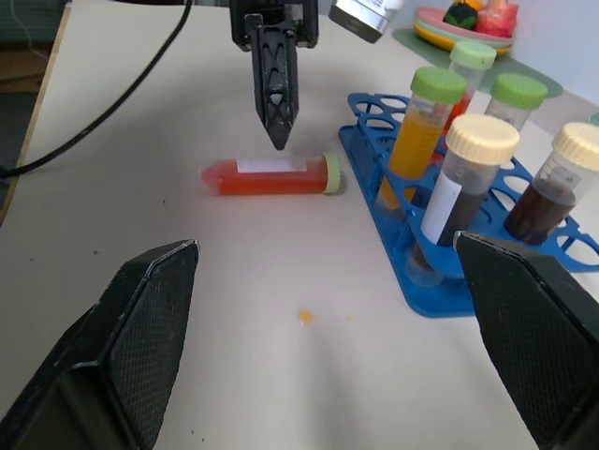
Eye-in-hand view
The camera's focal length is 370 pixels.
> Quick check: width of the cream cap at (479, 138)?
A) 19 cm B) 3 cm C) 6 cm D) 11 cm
B) 3 cm
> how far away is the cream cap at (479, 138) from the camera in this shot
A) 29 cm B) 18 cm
B) 18 cm
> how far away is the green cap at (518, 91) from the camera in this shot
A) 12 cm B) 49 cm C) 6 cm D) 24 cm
D) 24 cm
